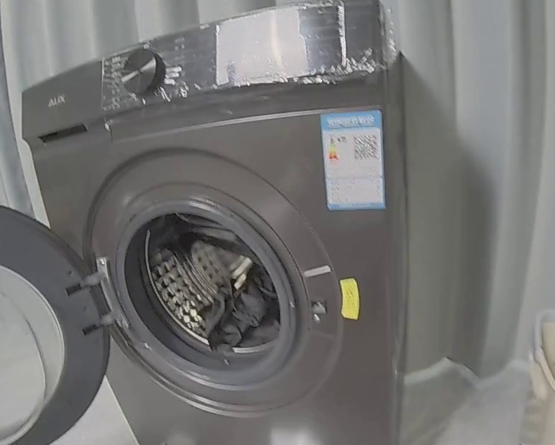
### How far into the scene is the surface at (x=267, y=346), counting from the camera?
Roughly 64.2 cm

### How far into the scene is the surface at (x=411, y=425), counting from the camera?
Roughly 76.8 cm

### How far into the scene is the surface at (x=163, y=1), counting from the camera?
Roughly 88.1 cm

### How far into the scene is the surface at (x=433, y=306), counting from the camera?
Roughly 88.2 cm

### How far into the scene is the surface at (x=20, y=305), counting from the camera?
Roughly 52.6 cm

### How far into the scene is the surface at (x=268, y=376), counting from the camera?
Roughly 56.3 cm

